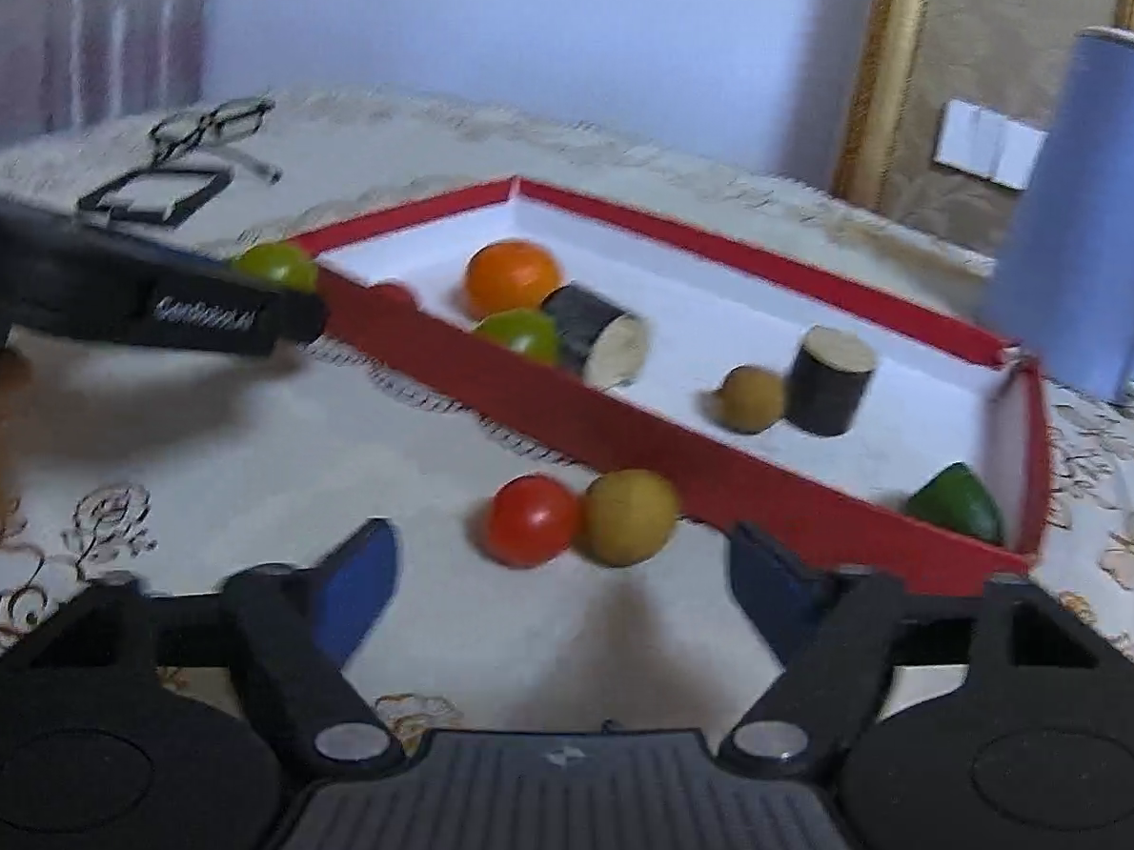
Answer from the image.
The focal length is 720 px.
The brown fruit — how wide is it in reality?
roughly 0.027 m
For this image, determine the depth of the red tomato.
roughly 0.188 m
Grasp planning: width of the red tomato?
roughly 0.026 m
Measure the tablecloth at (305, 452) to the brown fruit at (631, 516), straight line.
roughly 0.111 m
